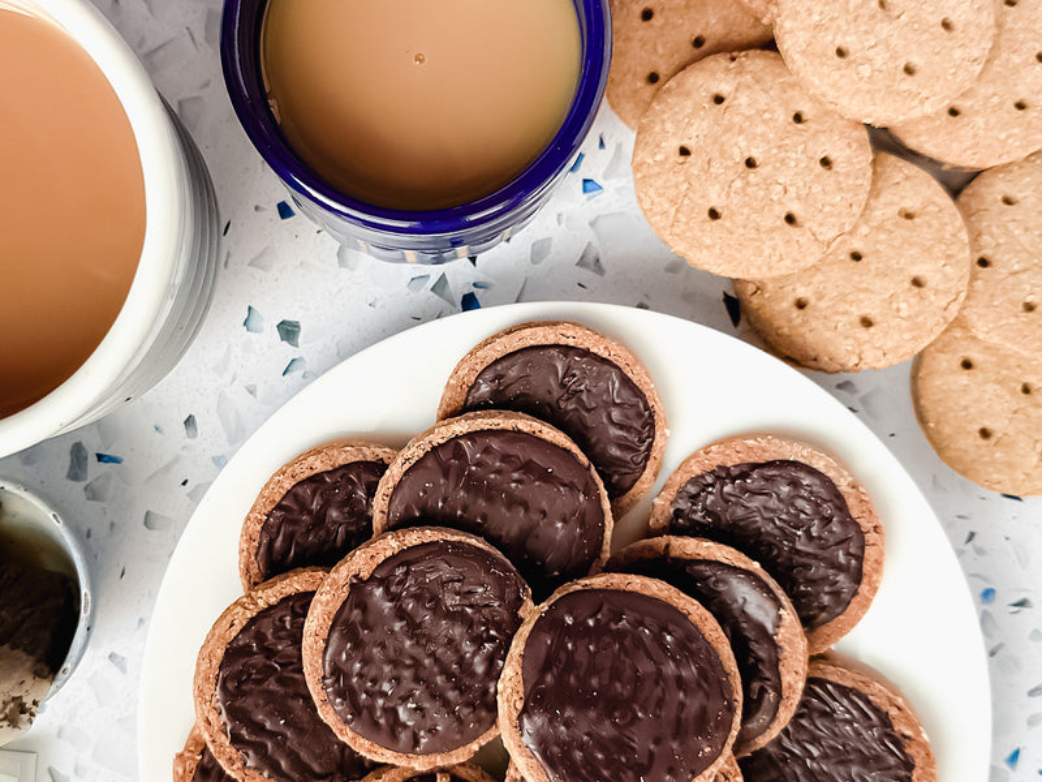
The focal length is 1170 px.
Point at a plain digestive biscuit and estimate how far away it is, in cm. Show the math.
Position in the image: (748, 168)
Edges: (641, 119), (855, 218)
Size in the image = sqrt((855 - 641)^2 + (218 - 119)^2) = 236 px
Actual size ≈ 7.0 cm
Distance from the camera = focal length * actual size / size in the image = 1170 * 7.0 / 236 = 34.7 cm
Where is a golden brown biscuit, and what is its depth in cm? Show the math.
Position in the image: (870, 280)
Edges: (779, 353), (956, 210)
Size in the image = sqrt((956 - 779)^2 + (353 - 210)^2) = 228 px
Actual size ≈ 6.9 cm
Distance from the camera = focal length * actual size / size in the image = 1170 * 6.9 / 228 = 35.4 cm
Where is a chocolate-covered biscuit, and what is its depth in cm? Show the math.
Position in the image: (413, 645)
Edges: (374, 757), (452, 531)
Size in the image = sqrt((452 - 374)^2 + (757 - 531)^2) = 239 px
Actual size ≈ 6.6 cm
Distance from the camera = focal length * actual size / size in the image = 1170 * 6.6 / 239 = 32.3 cm
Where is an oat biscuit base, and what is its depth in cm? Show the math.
Position in the image: (327, 618)
Edges: (379, 535), (379, 761)
Size in the image = 761 - 535 = 226 px
Actual size ≈ 6.3 cm
Distance from the camera = focal length * actual size / size in the image = 1170 * 6.3 / 226 = 32.6 cm
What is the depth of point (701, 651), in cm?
31.8
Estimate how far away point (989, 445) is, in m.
0.366
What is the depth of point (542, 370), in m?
0.340
